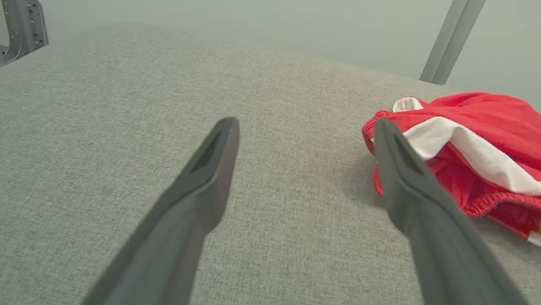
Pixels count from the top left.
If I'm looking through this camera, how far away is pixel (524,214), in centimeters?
23.9
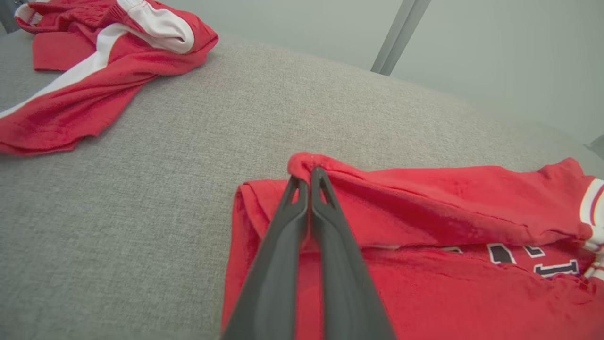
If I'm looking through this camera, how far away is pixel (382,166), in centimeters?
21.3
